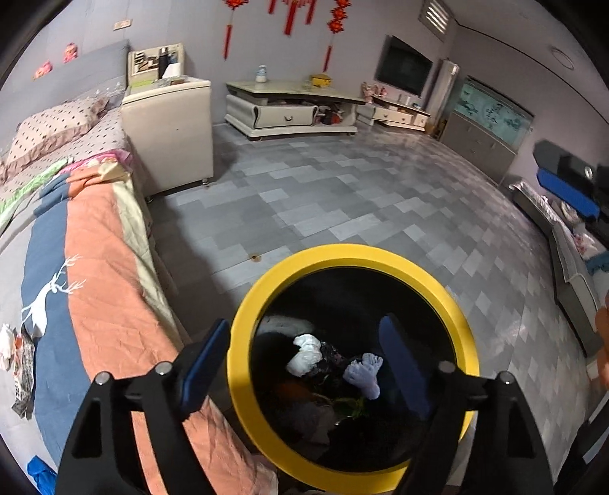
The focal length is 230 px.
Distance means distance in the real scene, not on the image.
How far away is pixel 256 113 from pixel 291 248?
127.3 cm

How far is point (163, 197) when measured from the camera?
1095 mm

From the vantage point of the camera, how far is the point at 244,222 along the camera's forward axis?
42.08 inches

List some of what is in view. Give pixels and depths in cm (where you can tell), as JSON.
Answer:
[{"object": "low TV table", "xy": [289, 110], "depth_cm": 168.1}, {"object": "pale glove", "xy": [364, 375], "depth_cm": 35.0}, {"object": "bed", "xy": [95, 267]}, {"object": "grey tiled floor", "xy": [343, 198], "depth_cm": 136.9}, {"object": "crumpled tissue", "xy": [6, 343]}, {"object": "sofa", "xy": [563, 251]}]

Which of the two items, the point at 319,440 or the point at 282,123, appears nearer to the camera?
the point at 319,440

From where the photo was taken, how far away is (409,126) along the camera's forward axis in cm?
334.9

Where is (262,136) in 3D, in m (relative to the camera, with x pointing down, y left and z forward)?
(-1.010, 0.347, 1.706)

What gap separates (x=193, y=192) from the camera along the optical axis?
1166mm

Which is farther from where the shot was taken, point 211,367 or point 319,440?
point 319,440

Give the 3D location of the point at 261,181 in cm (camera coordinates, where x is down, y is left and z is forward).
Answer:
(-47.1, 25.9, 133.4)

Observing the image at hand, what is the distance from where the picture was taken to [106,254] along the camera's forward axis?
0.777ft

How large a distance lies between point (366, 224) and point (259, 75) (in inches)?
70.34

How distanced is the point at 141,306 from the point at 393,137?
3417 millimetres

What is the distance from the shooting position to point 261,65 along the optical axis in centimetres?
162.1

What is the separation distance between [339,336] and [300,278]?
197mm

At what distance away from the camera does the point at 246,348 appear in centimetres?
18.4

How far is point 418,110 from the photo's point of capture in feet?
10.64

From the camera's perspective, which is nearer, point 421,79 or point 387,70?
point 387,70
